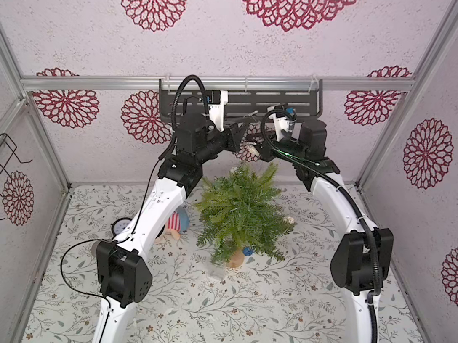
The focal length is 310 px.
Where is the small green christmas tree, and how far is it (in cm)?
(240, 211), 76.4 cm
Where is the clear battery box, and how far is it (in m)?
(212, 270), 0.962 m
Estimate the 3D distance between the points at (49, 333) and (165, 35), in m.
0.884
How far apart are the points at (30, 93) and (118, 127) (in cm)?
27.7
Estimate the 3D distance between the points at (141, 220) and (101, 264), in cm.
11.2
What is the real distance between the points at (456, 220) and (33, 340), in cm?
119.0
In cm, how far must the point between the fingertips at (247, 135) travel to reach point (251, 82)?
16.8
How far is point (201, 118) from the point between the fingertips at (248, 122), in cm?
18.7
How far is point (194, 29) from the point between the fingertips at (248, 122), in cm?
30.1
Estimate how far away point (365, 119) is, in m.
1.071
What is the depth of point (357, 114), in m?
1.056
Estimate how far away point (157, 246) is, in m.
1.053
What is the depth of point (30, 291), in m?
0.997
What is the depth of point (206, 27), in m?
0.843
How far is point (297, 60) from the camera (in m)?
0.913
